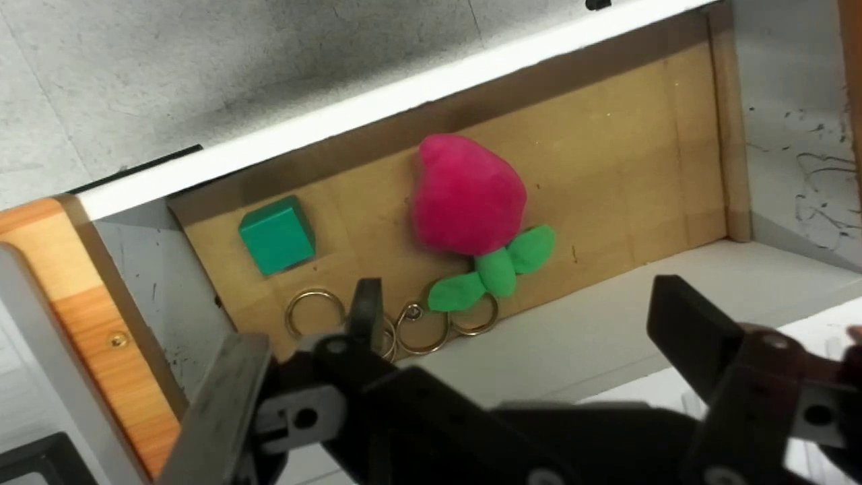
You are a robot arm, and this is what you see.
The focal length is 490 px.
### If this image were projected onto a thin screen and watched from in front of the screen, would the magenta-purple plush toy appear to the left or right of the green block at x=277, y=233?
right

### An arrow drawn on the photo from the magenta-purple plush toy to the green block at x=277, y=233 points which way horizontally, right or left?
left

